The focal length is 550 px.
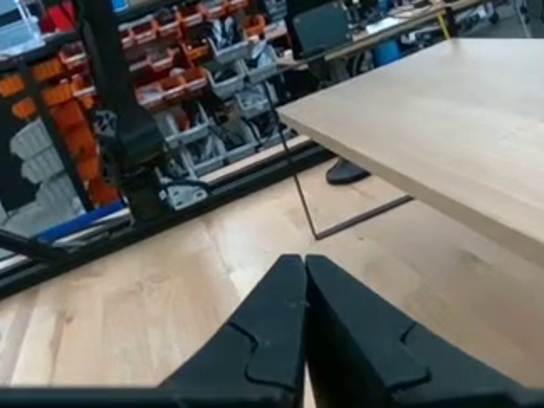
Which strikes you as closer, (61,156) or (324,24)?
(324,24)

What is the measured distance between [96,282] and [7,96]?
2.60 m

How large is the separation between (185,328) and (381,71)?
0.31 meters

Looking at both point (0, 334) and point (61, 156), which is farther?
point (61, 156)

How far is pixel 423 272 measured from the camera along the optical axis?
459 millimetres

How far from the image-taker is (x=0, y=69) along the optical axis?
109.18 inches

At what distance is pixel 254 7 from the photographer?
2.50 m

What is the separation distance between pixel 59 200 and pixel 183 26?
135.0 centimetres

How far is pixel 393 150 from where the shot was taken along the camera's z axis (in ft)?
1.04

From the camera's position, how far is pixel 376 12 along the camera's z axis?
299.4cm

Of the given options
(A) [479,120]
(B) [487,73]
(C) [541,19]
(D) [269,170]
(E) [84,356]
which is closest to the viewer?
(A) [479,120]

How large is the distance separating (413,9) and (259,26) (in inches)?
32.02

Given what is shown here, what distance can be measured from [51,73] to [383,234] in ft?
8.74

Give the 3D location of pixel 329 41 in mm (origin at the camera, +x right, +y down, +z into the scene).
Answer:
(262, -747, 2475)

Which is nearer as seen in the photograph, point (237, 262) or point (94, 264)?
point (237, 262)

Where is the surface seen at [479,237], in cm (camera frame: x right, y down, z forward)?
(17.9, 2.9, 47.9)

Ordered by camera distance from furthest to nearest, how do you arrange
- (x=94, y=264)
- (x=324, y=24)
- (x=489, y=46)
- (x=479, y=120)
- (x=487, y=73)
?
(x=324, y=24) > (x=94, y=264) > (x=489, y=46) > (x=487, y=73) > (x=479, y=120)

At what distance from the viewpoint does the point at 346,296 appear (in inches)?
3.36

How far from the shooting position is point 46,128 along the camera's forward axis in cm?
287.2

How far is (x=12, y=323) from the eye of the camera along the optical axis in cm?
65.1

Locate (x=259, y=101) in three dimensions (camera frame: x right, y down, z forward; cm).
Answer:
(-6.2, -48.4, 255.2)

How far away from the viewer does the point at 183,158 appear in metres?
2.57

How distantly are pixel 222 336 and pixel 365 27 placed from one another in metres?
2.78
